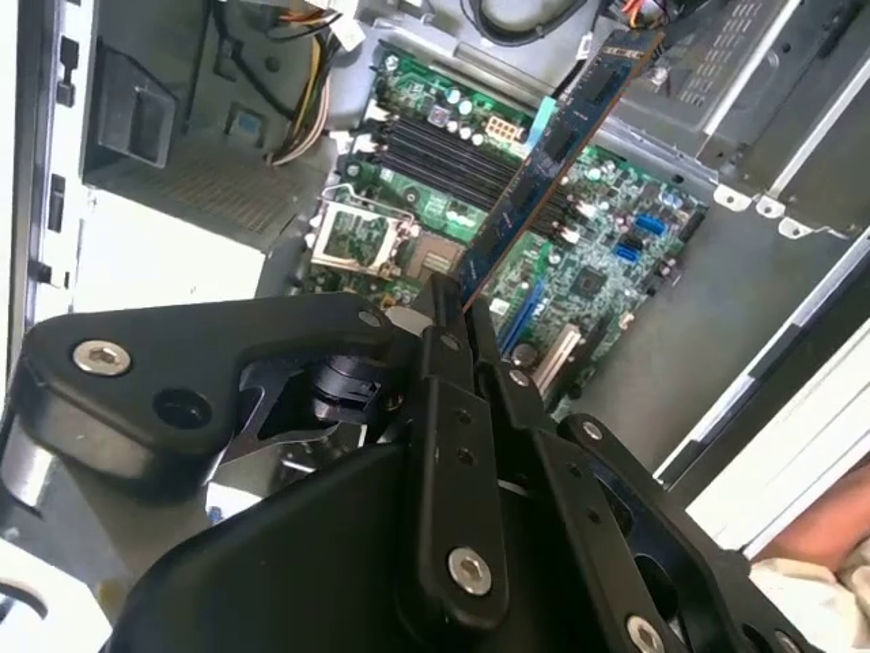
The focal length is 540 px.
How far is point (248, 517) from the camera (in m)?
0.065
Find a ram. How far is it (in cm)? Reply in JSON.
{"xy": [556, 148], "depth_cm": 14.4}
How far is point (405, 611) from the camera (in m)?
0.061
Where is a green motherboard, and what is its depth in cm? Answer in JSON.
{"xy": [598, 259], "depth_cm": 39.3}
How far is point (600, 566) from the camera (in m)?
0.070
